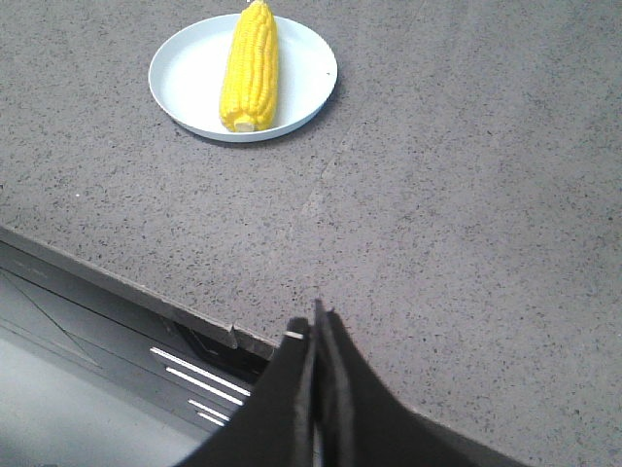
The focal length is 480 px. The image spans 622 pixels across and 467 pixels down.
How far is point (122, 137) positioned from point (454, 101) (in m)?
0.322

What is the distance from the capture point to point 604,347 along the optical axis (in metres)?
0.336

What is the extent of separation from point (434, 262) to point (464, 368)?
0.083 m

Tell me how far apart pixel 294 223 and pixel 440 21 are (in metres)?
0.329

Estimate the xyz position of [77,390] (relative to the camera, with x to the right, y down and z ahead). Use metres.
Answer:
(-0.517, 0.377, 1.083)

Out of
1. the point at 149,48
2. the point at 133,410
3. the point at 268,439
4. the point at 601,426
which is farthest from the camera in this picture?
the point at 133,410

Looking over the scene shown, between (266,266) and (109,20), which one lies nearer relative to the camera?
(266,266)

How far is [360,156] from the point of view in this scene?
437mm

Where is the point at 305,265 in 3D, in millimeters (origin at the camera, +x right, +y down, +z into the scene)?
(-2, 33, 371)

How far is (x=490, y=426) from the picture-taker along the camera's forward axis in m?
0.306

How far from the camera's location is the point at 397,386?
0.319m

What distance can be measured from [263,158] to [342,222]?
0.322 ft

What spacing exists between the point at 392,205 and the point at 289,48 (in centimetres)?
22.7

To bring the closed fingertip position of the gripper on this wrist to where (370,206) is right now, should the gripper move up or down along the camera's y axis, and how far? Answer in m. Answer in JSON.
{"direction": "up", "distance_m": 0.045}

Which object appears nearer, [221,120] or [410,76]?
[221,120]

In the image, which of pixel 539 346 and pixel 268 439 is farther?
pixel 539 346

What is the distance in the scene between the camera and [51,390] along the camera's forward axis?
108.2 centimetres

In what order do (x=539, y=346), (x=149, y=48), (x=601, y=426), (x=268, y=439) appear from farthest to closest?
(x=149, y=48) > (x=539, y=346) > (x=601, y=426) > (x=268, y=439)

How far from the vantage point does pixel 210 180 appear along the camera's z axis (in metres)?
0.417

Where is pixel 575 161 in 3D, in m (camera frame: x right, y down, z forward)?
(0.242, -0.054, 0.436)

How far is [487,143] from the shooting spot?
448 millimetres

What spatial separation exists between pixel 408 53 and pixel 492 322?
312 mm

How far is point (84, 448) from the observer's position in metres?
1.020

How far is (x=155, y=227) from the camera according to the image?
389mm

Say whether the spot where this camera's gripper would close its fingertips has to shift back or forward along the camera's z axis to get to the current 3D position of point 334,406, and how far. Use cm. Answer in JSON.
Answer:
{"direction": "back", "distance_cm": 4.0}

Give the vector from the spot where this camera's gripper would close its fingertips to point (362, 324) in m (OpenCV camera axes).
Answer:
(0.037, 0.041, 0.227)

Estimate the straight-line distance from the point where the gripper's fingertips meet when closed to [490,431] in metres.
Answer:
0.240
